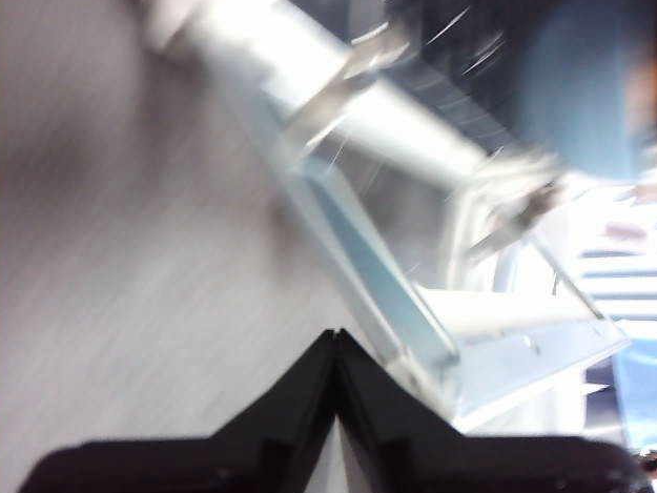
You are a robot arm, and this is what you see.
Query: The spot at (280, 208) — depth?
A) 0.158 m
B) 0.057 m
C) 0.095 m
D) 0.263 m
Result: D) 0.263 m
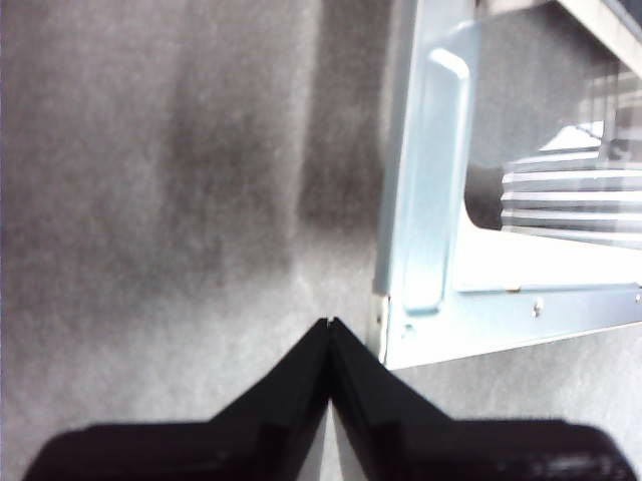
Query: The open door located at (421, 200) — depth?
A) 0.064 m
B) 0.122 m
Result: B) 0.122 m
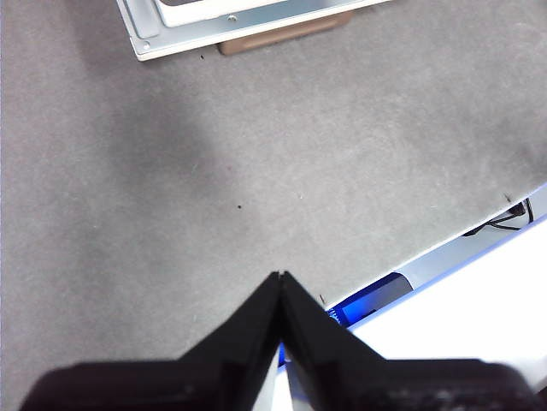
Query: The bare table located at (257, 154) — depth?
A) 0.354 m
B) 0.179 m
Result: A) 0.354 m
